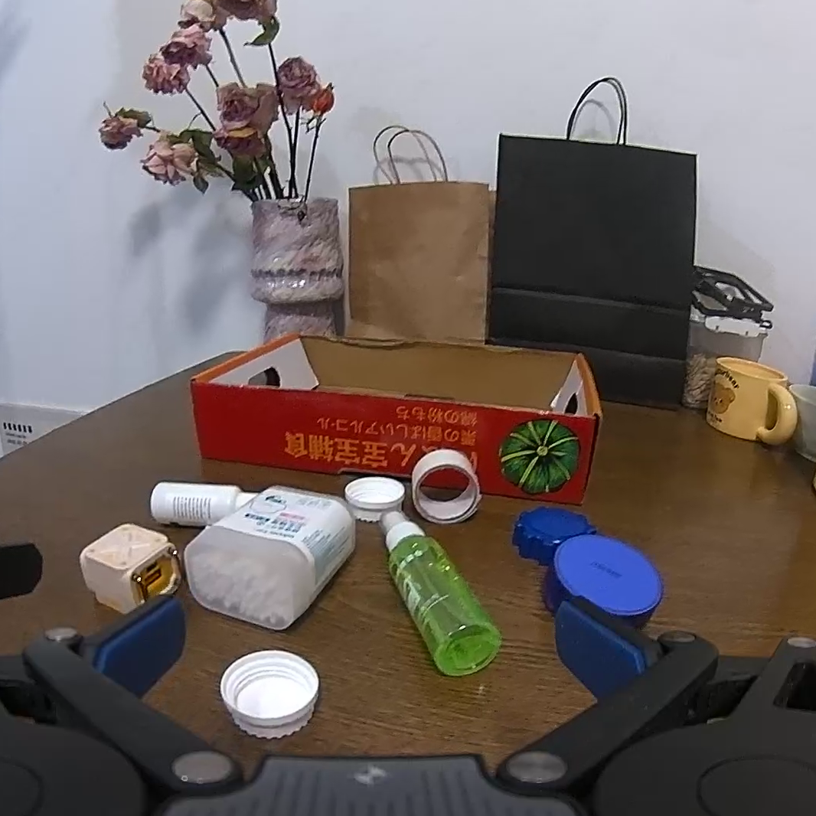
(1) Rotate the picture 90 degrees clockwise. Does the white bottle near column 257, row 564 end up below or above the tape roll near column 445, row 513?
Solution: above
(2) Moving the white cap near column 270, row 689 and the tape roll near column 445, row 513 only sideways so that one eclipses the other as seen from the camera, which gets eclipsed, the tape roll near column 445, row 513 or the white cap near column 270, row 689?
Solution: the tape roll
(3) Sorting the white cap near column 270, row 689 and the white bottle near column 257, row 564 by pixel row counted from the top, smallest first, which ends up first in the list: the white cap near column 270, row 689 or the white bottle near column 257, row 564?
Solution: the white bottle
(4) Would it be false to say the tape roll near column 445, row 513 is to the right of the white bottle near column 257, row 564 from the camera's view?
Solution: no
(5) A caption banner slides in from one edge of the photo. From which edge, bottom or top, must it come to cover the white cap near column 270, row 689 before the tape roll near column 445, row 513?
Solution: bottom
